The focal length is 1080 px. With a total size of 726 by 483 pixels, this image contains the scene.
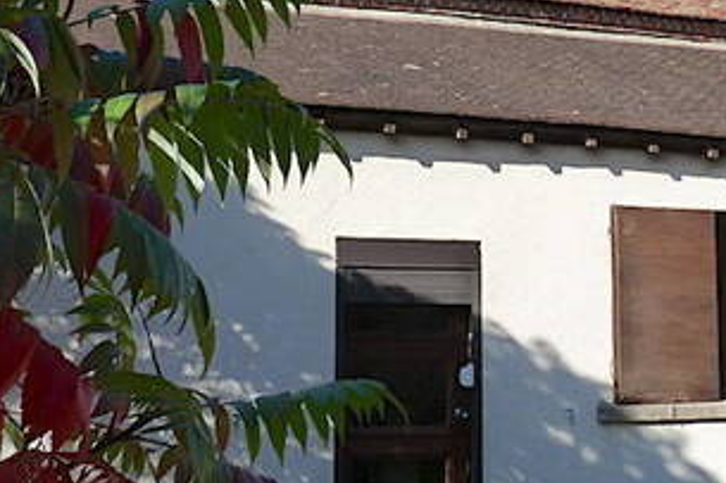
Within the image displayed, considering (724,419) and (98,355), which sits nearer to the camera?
(98,355)

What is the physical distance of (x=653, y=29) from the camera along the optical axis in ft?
37.7

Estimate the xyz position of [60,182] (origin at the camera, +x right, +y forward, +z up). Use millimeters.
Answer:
(-465, 1757, 93)

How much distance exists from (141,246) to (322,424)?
0.92 metres

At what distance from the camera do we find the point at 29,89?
2.29m

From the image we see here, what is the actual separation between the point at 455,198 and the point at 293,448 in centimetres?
219

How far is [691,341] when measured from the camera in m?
8.33

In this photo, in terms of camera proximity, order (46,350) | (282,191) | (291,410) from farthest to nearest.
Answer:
(282,191), (291,410), (46,350)

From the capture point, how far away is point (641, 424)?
8179 millimetres

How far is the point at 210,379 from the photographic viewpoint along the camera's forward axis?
767cm

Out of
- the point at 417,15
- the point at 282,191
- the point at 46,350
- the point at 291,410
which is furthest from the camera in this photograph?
the point at 417,15

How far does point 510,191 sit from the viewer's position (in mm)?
8261

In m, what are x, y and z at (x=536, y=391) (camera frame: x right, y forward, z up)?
(1.32, 8.09, -1.14)

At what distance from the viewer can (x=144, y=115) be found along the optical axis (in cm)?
201

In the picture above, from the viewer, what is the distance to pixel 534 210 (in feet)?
27.2

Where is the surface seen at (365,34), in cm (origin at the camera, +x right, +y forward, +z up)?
(3, 1002, 192)

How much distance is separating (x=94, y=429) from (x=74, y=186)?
2.62 ft

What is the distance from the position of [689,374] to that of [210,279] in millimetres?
3754

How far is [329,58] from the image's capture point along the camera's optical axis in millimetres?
9082

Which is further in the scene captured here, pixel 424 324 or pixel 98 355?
pixel 424 324

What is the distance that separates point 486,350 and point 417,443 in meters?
0.89

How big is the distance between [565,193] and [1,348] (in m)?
6.82

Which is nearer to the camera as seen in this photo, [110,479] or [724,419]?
[110,479]
